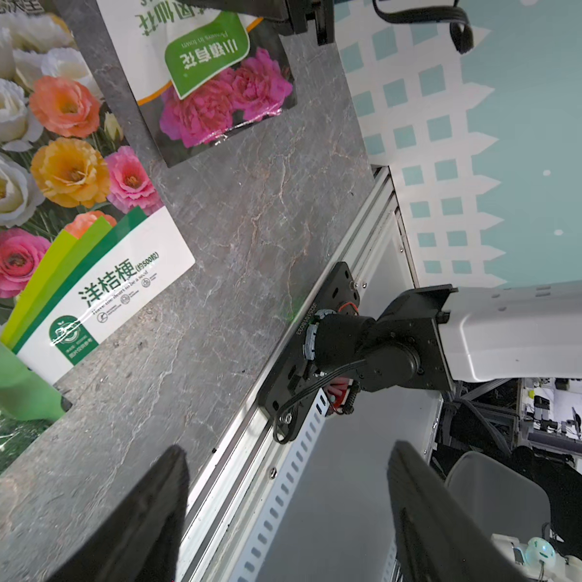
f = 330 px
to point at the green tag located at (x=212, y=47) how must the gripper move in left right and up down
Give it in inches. left by 2.0 in, then up by 4.9 in
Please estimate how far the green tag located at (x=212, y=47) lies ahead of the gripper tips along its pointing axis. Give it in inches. roughly 8.4 in
